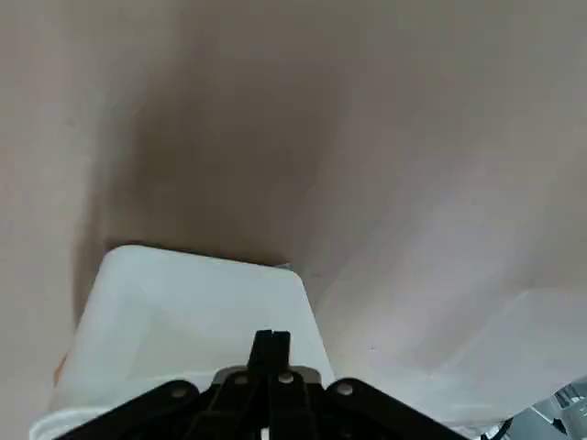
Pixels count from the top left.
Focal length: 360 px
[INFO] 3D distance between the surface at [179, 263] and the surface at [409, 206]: 15.2cm
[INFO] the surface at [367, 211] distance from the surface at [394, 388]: 31.1cm
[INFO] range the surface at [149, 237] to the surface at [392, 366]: 31.0cm
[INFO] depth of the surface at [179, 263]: 21.3cm
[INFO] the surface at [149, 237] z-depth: 21.6cm
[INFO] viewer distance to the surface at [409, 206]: 23.8cm
